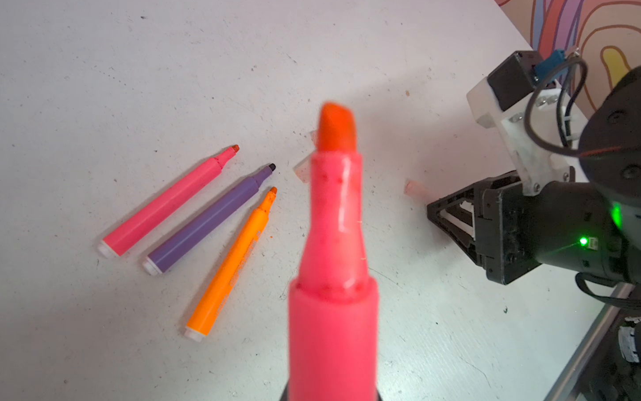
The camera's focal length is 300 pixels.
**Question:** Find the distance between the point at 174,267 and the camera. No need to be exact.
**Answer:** 9 inches

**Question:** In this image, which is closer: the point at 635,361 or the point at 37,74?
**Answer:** The point at 37,74

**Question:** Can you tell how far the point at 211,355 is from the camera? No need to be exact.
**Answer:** 8 inches

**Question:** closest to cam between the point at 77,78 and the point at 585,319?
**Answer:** The point at 77,78

